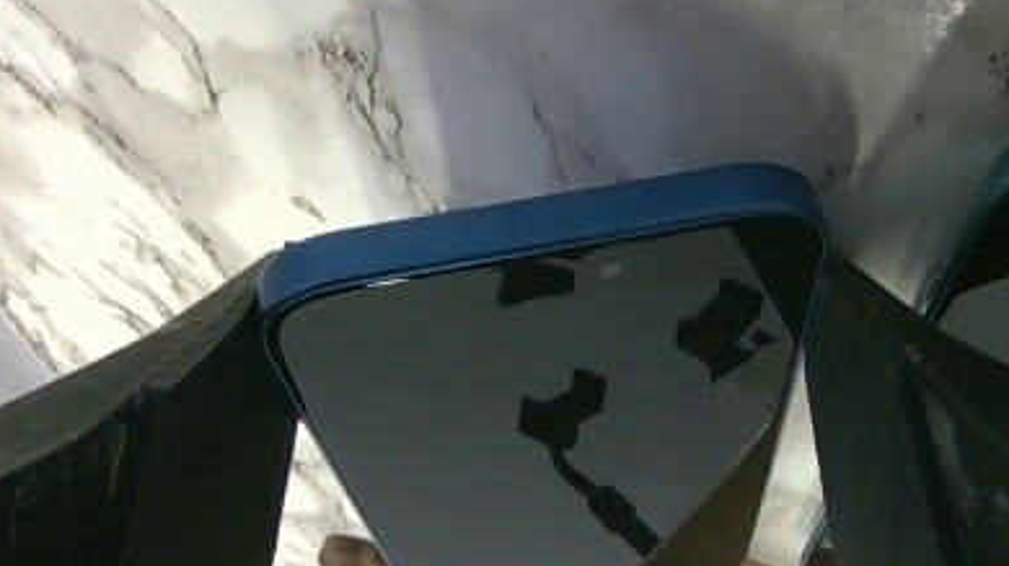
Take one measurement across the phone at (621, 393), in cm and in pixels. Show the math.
True span ≈ 6.5 cm
Endpoints: (320, 446), (794, 364)
Apparent span = √((794 − 320)² + (446 − 364)²) = 481 px
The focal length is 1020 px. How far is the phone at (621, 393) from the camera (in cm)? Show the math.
Depth = focal length × true span ÷ apparent span = 1020 × 6.5 ÷ 481 = 13.8 cm
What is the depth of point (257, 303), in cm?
12.2
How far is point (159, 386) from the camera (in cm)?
9.6
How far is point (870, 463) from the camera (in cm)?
10.9
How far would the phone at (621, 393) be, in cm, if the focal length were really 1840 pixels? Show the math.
Depth = focal length × true span ÷ apparent span = 1840 × 6.5 ÷ 481 = 24.9 cm
